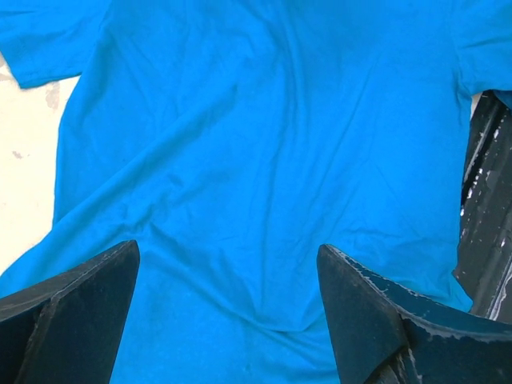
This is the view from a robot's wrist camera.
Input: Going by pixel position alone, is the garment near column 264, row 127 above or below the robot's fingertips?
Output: The garment near column 264, row 127 appears above the robot's fingertips in the 2D image.
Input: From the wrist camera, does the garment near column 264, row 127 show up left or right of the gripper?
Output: The garment near column 264, row 127 lies to the gripper's right.
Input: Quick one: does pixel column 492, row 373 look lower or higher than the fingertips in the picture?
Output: Pixel column 492, row 373 is lower in the picture.
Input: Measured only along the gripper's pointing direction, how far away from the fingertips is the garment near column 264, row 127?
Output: Projected onto the approach axis, the distance from the fingertips to the garment near column 264, row 127 comes to 7.5 in.
